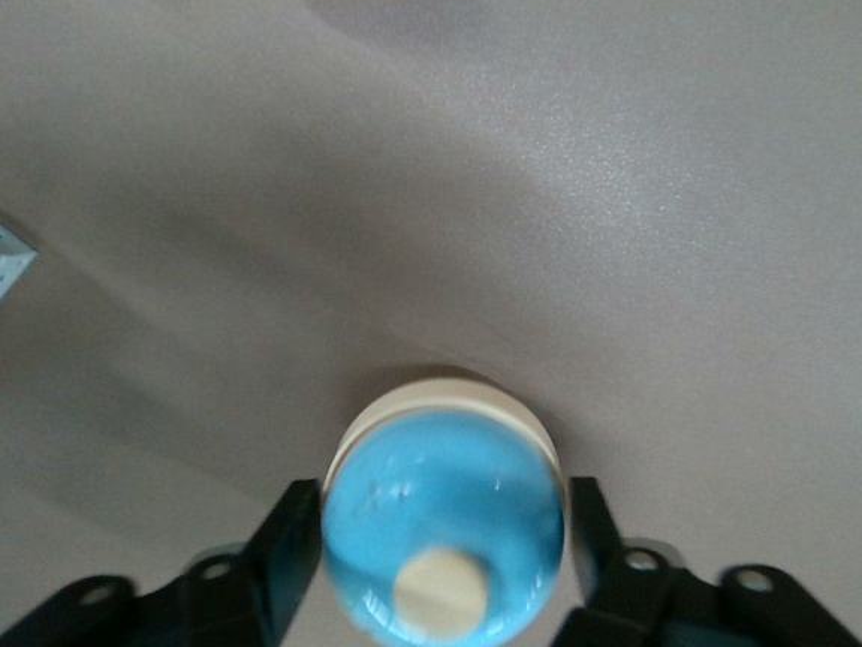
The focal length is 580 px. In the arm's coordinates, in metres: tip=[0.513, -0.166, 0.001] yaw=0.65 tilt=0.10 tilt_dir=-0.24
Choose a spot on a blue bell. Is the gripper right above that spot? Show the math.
Blue bell: pixel (443, 512)
Going straight down, the gripper lands at: (444, 500)
Error right in the picture ≈ -0.001 m
Error up in the picture ≈ 0.021 m (measured in the arm's xy plane; from this camera angle, the point appears below the landing spot)
Picture right, in the arm's axes = (cos(yaw), sin(yaw)) = (cos(0.65), sin(0.65)) = (0.796, 0.605)
Picture up, in the arm's axes = (-sin(yaw), cos(yaw)) = (-0.605, 0.796)
Move = error right * picture right + error up * picture up = -0.001 * (0.796, 0.605) + 0.021 * (-0.605, 0.796) = (-0.014, 0.016) m
Goal = tip + move = (0.513, -0.166) + (-0.014, 0.016) = (0.499, -0.150) m
Distance to move = sqrt((-0.014)^2 + 0.016^2) = 0.021 m
Lined up (within 0.02 m)? 0.021 >= 0.02, so no
